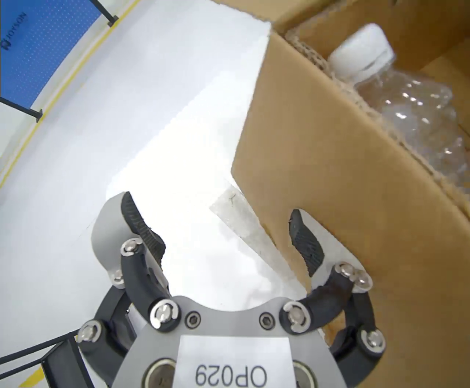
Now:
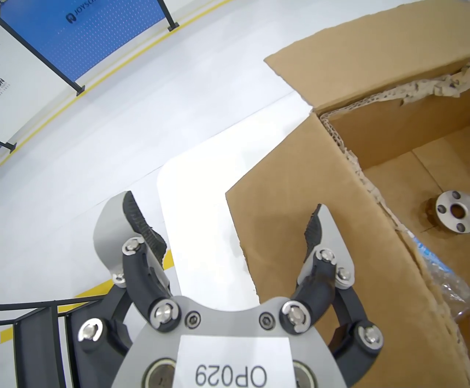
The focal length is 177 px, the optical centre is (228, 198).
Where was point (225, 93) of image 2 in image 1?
[182, 78]
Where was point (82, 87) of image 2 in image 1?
[39, 112]
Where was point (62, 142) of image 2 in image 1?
[36, 174]
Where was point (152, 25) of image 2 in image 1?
[91, 26]
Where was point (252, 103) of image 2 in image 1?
[212, 82]
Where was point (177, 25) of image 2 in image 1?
[116, 18]
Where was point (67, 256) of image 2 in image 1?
[75, 284]
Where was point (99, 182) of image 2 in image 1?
[83, 205]
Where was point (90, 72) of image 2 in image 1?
[42, 93]
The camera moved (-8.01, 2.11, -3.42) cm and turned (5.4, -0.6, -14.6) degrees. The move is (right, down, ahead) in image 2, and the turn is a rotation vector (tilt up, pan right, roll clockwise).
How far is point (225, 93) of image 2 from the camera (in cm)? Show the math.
Match in image 1: (182, 78)
Lens distortion: small
Without the rotation = (182, 78) rotated by (-5.4, 0.6, 14.6) degrees = (214, 94)
Parallax in x = 214 - 225 = -11 px
Pixels from centre = 214 - 228 = -14 px
Depth = (focal length × move right - pixels from centre × move ahead) / parallax = (177 × (-8.01) - (-14) × (-3.42)) / (-11) = (-1417.77 - 47.88) / (-11) = -1465.65 / (-11) = 133.2 cm
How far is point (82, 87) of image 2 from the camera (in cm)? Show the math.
Match in image 1: (39, 112)
Lens distortion: too large to triangulate
Depth by eye ≈ 209.9 cm
